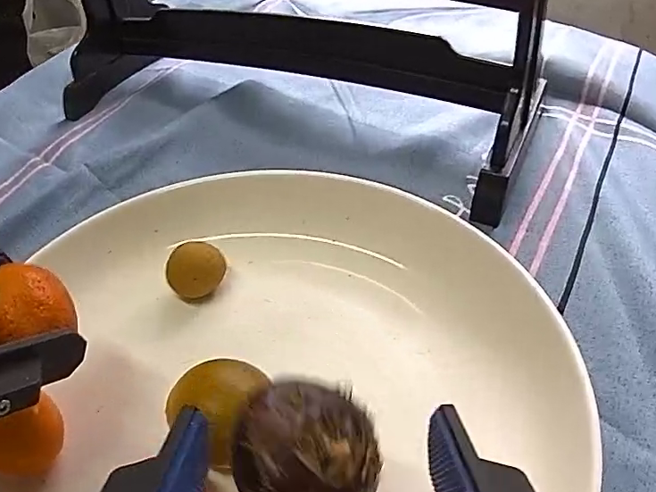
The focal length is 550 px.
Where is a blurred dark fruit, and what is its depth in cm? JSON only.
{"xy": [309, 455], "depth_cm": 13.6}
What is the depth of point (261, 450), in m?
0.14
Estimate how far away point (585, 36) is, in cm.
43.2
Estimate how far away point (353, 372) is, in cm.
21.7
